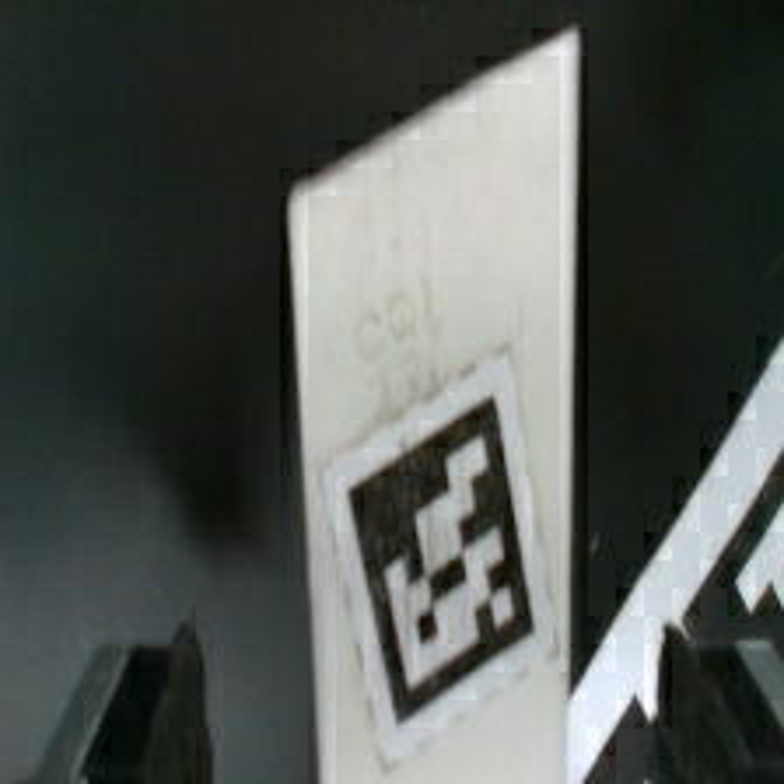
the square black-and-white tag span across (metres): 0.025
